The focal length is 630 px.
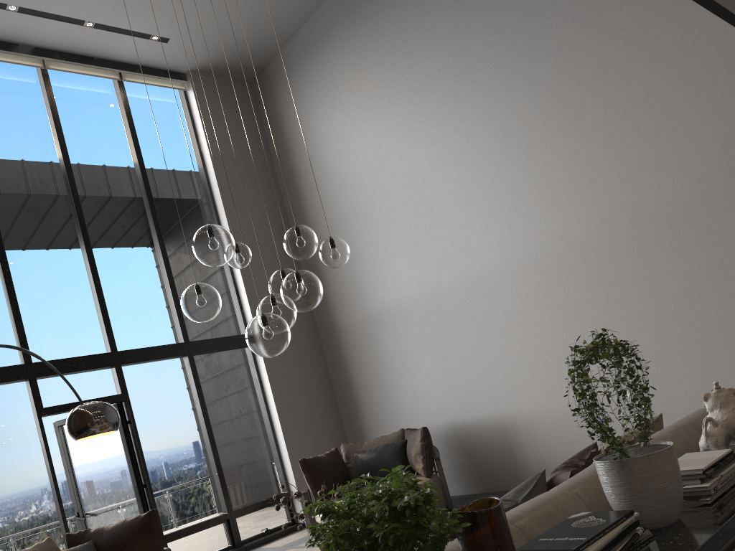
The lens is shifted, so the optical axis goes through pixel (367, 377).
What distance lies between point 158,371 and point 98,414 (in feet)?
11.1

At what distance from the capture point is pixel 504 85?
5.84 metres

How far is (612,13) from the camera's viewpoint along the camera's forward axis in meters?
5.05

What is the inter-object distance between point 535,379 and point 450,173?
2277mm

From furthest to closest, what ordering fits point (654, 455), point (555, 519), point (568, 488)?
point (568, 488)
point (555, 519)
point (654, 455)

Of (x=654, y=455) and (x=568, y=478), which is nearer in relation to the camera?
(x=654, y=455)

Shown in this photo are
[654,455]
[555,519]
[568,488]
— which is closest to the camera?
[654,455]

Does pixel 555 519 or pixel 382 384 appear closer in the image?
pixel 555 519

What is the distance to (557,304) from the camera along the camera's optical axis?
5819 millimetres

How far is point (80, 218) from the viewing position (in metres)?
6.87

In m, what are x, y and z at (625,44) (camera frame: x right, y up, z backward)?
(2.06, 2.66, -5.01)

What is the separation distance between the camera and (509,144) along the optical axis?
19.4 ft

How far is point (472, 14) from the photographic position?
597cm

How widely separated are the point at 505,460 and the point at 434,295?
6.30 feet

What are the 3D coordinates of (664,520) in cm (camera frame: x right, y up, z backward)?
(79, -38, -168)

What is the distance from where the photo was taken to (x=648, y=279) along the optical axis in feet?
17.0

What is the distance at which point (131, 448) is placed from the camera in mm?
6794

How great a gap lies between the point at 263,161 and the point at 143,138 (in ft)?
5.08

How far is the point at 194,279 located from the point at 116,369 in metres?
1.58

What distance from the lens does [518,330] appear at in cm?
617

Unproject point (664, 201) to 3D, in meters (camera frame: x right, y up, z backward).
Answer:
(2.36, 1.40, -4.99)

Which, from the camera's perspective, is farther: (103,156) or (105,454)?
(103,156)

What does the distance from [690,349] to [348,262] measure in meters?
4.13
